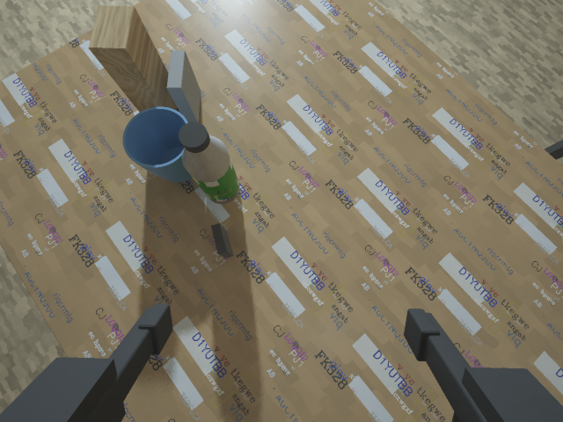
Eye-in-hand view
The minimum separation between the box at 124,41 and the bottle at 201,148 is 11.4 centimetres.
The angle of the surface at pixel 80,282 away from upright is 90°.
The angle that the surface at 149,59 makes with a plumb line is 0°.
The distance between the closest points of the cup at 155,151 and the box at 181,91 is 3.2 centimetres.
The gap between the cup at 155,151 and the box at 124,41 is 2.8 centimetres.
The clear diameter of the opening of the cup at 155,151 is 8.4 centimetres.
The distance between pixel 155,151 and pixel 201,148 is 19.0 centimetres.
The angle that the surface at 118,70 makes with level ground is 90°.
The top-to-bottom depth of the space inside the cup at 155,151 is 8.8 centimetres.
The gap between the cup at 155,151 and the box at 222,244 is 9.3 centimetres.
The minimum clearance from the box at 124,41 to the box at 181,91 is 1.7 centimetres.
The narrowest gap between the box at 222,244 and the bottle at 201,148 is 4.5 centimetres.
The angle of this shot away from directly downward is 14°.
